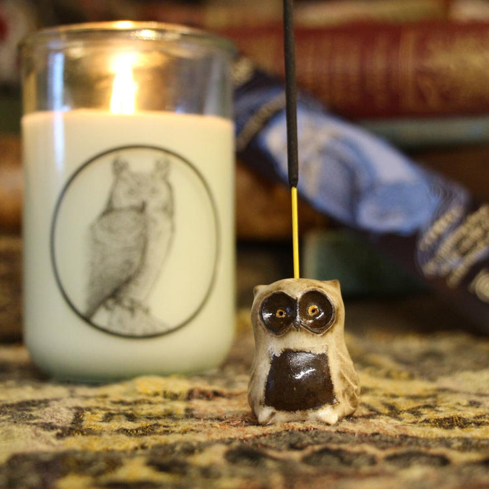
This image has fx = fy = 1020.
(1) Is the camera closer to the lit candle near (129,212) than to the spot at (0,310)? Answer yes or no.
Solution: yes
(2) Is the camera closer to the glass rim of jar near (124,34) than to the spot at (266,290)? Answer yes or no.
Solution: no
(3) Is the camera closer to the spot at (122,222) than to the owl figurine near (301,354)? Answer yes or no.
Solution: no
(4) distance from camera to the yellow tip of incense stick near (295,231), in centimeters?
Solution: about 28.5 cm
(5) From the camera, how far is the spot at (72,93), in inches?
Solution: about 13.1 in
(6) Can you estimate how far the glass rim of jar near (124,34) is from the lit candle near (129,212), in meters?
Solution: about 0.057 m
